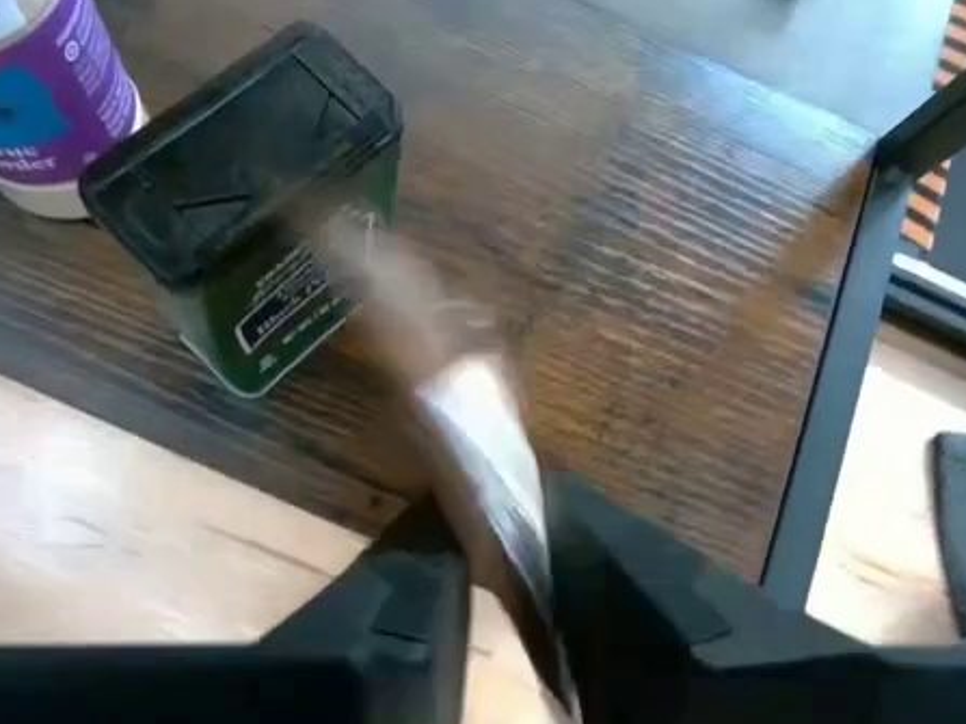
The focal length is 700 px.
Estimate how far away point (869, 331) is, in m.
0.224
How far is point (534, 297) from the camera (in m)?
0.214
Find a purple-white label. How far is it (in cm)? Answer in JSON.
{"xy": [35, 106], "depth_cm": 16.1}
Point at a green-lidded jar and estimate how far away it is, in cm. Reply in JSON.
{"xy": [266, 156], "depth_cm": 12.4}
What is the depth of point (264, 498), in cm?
29.8
